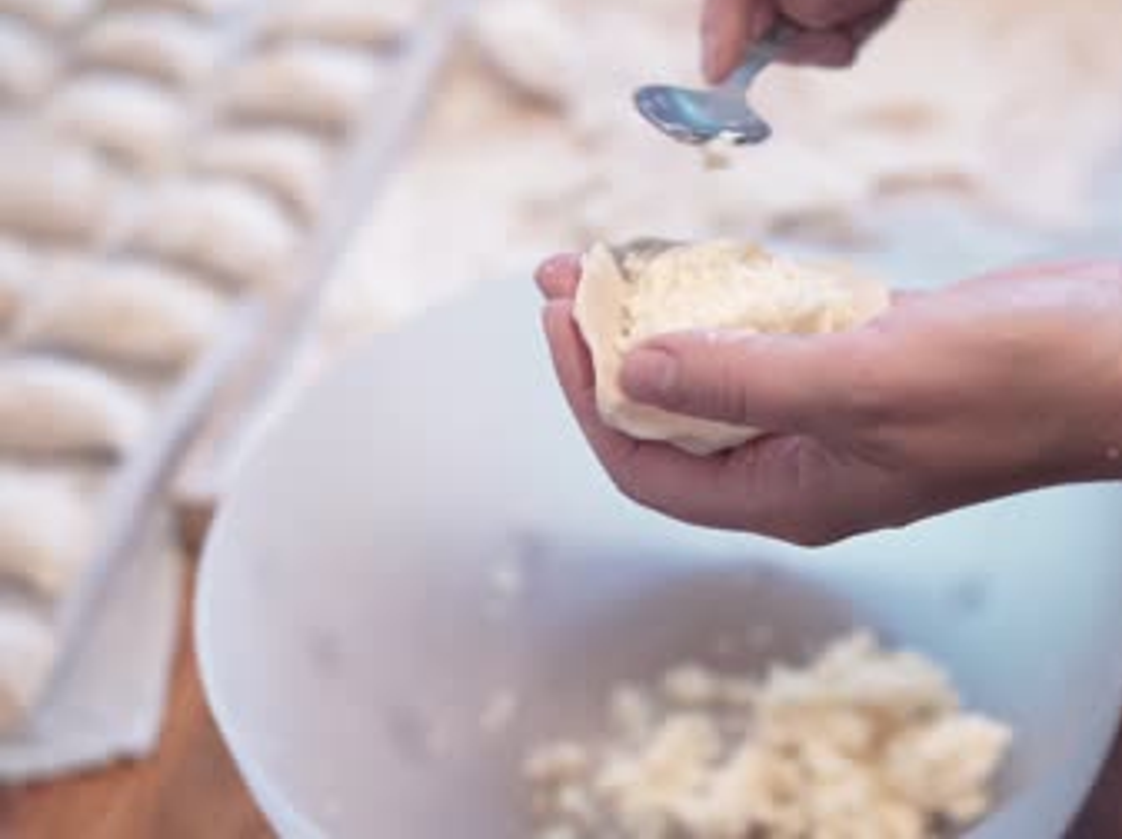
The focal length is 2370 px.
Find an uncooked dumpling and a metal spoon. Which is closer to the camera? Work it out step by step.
Uncooked dumpling: at (704, 304), depth ~ 61.1 cm
Metal spoon: at (717, 101), depth ~ 68.8 cm
Comparison: 61.1 < 68.8
Answer: uncooked dumpling
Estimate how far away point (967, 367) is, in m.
0.52
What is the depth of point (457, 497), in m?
0.79
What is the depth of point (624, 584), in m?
0.80
